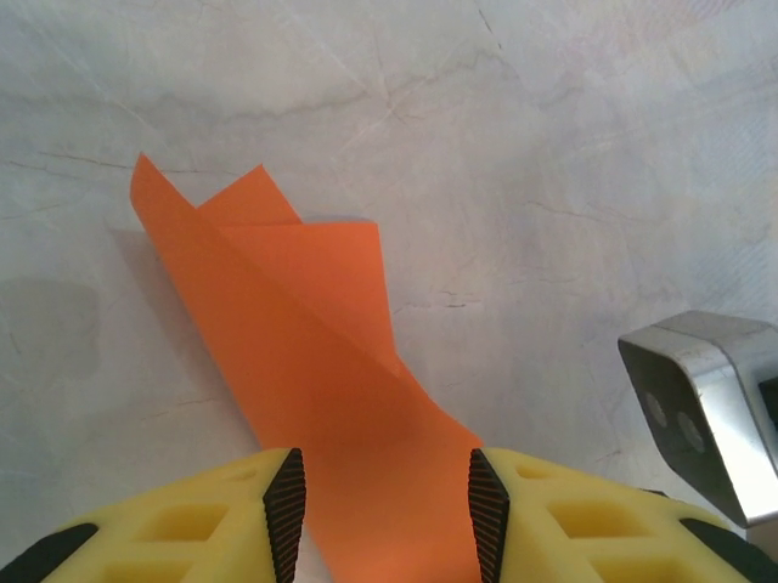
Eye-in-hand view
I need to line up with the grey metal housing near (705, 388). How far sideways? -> Approximately 2.6 inches to the right.
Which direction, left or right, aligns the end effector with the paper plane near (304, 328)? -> That's left.
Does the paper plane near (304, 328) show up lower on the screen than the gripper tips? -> No.
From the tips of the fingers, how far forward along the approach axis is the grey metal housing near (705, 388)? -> About 0.4 inches, forward only.
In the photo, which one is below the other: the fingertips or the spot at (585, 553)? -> The spot at (585, 553) appears below the fingertips in the photo.
